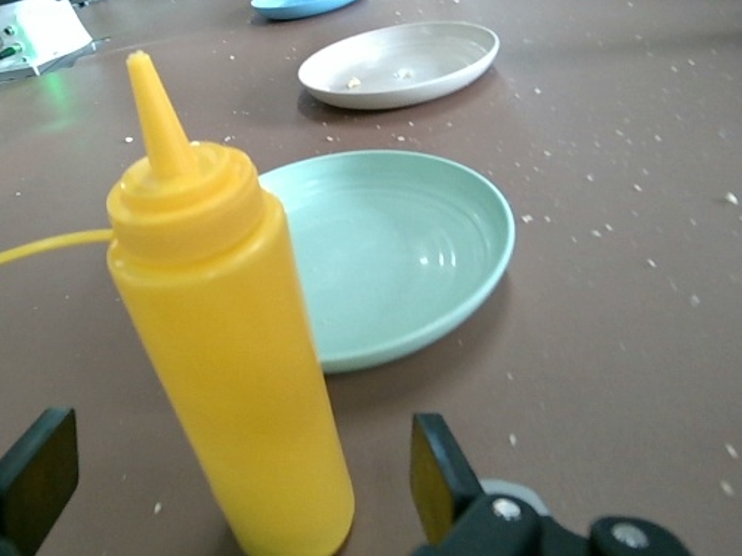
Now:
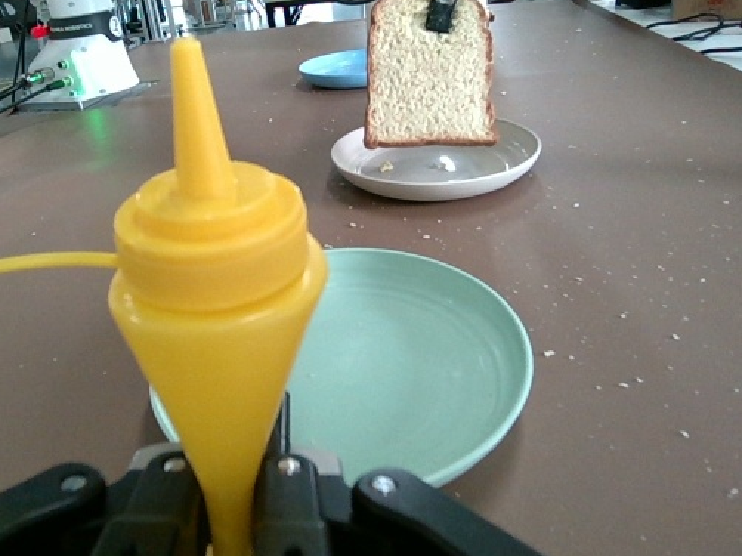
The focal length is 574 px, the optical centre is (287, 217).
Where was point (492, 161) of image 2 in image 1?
[454, 64]
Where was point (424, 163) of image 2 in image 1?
[389, 74]
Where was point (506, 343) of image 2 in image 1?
[487, 212]
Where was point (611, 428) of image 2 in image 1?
[588, 269]
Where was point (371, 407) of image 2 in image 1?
[373, 286]
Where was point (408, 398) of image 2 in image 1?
[405, 273]
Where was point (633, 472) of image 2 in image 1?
[610, 300]
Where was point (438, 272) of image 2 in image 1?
[417, 163]
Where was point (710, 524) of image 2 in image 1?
[676, 326]
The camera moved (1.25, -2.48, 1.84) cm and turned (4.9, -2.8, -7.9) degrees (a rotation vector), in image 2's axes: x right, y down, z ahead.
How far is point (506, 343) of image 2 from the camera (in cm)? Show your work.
Same point in image 1: (487, 212)
Lens distortion: small
Corrected for the turn = (487, 212) rotated by (-4.9, 2.8, 7.9) degrees = (515, 292)
Parallax in y = 292 - 343 = -51 px
Pixels from centre = 292 - 217 = 75 px
Depth = (focal length * move down - pixels from centre * move ahead) / parallax = (574 * (-2.48) - 75 * 1.84) / (-51) = (-1423.52 - 138) / (-51) = -1561.52 / (-51) = 30.6 cm
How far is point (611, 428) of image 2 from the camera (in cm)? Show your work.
Same point in image 1: (588, 269)
Lens distortion: small
Corrected for the turn = (588, 269) rotated by (-4.9, 2.8, 7.9) degrees = (615, 366)
Parallax in y = 366 - 428 = -62 px
Pixels from centre = 366 - 217 = 149 px
Depth = (focal length * move down - pixels from centre * move ahead) / parallax = (574 * (-2.48) - 149 * 1.84) / (-62) = (-1423.52 - 274.16) / (-62) = -1697.68 / (-62) = 27.4 cm
